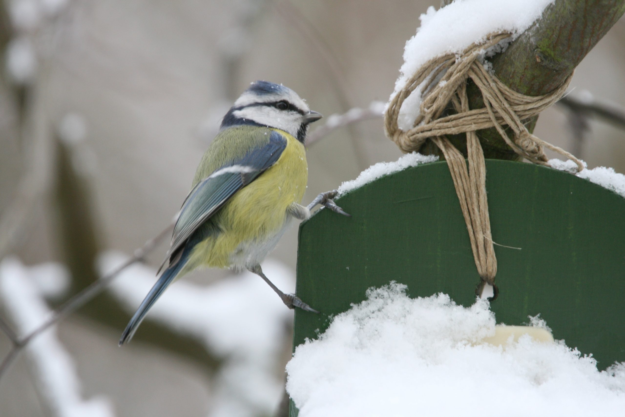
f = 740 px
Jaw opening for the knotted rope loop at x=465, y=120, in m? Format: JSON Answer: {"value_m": 0.080}
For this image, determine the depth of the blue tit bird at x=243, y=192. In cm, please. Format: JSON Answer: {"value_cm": 31.9}
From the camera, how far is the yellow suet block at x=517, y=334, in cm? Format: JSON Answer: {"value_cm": 24.1}
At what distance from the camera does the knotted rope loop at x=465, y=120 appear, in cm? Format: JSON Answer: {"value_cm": 24.8}
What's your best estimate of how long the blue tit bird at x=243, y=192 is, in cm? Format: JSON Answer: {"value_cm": 13.5}
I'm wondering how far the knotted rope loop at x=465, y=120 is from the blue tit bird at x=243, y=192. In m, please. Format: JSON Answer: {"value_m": 0.111}
